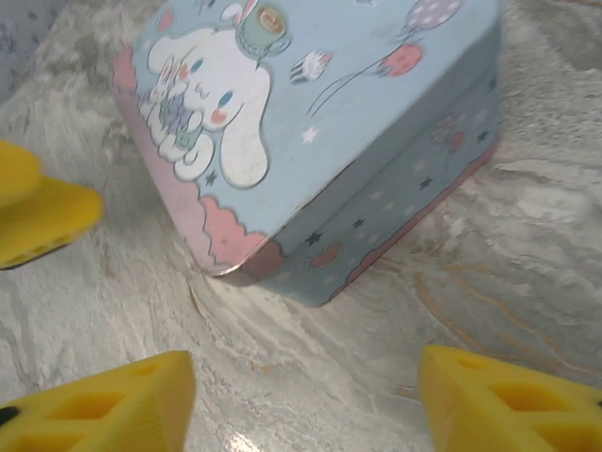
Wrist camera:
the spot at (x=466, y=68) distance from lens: 11.2 cm
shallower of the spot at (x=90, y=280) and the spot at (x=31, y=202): The spot at (x=31, y=202)
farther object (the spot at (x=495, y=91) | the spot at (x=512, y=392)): The spot at (x=495, y=91)
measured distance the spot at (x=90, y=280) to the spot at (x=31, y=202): 10.2 cm
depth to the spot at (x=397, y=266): 17.0 cm
